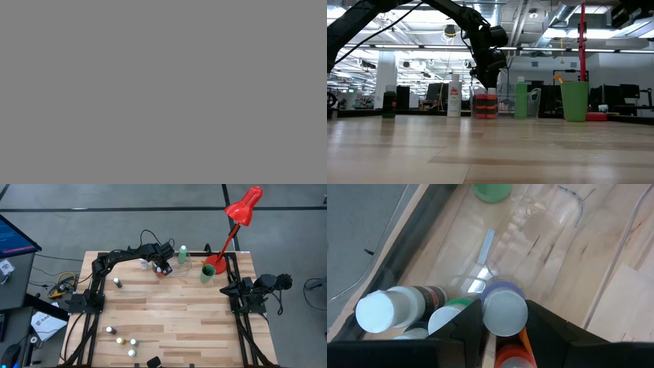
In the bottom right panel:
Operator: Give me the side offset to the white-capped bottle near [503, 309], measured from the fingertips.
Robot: left by 0.3 centimeters
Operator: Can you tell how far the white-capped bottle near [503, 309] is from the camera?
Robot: 9.3 centimeters
